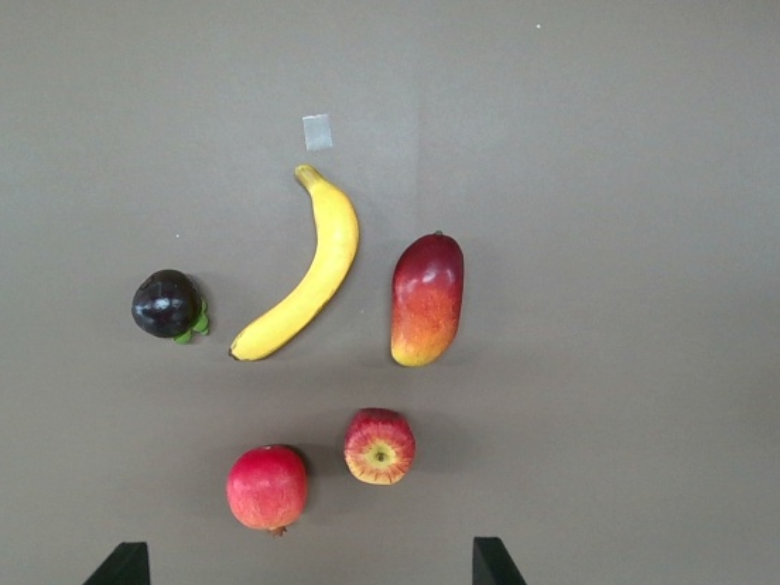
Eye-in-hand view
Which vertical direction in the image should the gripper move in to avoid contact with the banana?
Down

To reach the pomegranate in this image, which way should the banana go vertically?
Down

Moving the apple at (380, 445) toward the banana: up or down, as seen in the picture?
Up

